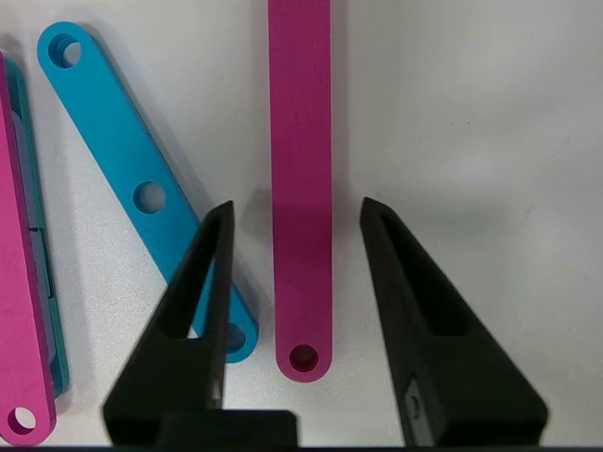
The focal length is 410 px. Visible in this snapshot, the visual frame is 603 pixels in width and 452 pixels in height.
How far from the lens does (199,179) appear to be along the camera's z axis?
0.420 feet

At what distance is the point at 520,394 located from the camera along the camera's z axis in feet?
0.261

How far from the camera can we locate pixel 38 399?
0.122 meters

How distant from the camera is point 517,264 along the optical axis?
0.132 meters

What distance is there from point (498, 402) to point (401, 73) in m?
0.092

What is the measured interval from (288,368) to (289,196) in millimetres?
53

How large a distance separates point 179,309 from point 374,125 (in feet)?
0.257

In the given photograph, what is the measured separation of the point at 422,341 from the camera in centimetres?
9.1

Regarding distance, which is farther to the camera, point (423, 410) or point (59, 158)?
point (59, 158)

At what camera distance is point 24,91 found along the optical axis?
124 mm

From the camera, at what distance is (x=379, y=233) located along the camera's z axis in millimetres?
119

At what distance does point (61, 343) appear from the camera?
13.2 cm

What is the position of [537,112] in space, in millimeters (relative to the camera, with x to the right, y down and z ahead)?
(70, -34, 128)

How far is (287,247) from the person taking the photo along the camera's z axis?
123 millimetres

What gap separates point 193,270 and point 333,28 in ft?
0.272

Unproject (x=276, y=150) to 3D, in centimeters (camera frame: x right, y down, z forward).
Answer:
(-0.8, -2.2, 12.0)

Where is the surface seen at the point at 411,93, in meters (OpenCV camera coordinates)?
(0.033, -0.040, 0.127)

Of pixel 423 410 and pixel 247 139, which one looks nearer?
pixel 423 410

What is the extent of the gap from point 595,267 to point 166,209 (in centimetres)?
13.3

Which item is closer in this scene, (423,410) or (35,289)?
(423,410)

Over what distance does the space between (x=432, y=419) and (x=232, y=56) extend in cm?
11.1
